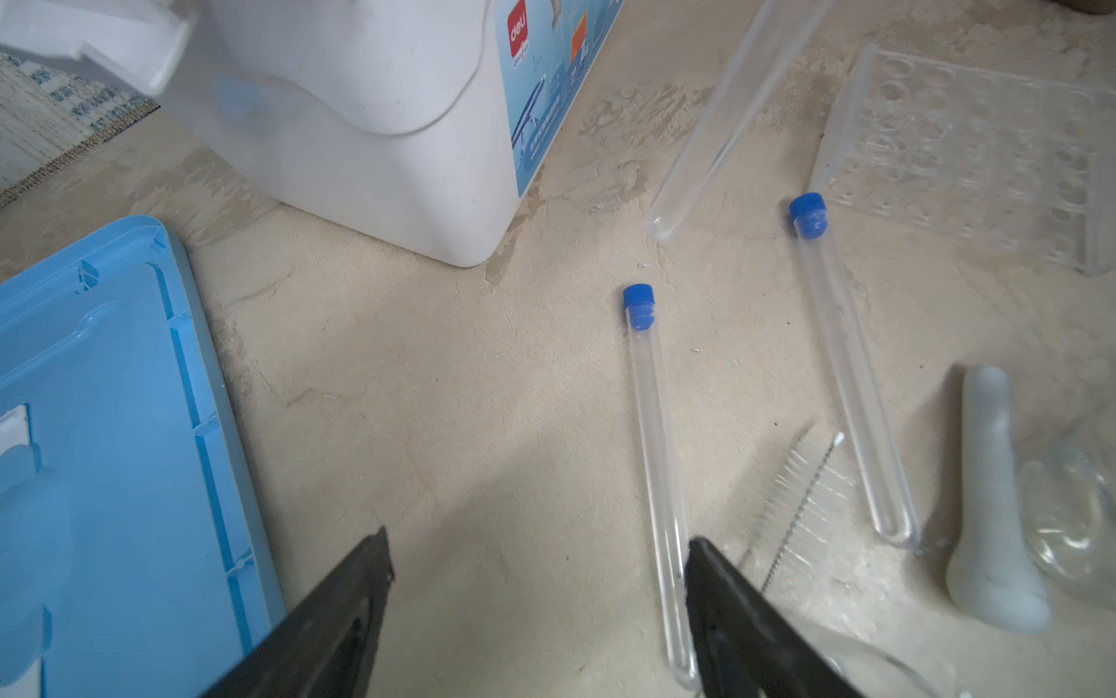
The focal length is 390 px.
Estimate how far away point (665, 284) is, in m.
0.217
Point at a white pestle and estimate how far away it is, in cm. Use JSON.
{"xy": [994, 580], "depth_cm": 13.7}
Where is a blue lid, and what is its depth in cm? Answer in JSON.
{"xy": [637, 294], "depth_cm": 20.2}
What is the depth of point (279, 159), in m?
0.200
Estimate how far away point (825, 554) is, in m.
0.163
